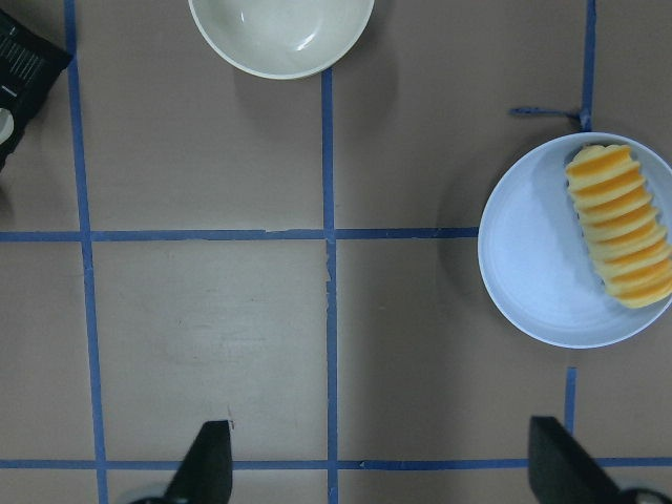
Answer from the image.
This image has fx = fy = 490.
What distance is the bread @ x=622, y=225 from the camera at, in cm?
about 42 centimetres
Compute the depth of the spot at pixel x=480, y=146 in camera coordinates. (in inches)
about 18 inches
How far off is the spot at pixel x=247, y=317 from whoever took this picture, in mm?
about 484 millimetres
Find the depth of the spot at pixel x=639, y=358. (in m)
about 0.49 metres
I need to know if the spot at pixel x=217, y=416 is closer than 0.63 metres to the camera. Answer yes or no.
yes
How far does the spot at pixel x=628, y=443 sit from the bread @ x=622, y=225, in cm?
about 24 centimetres
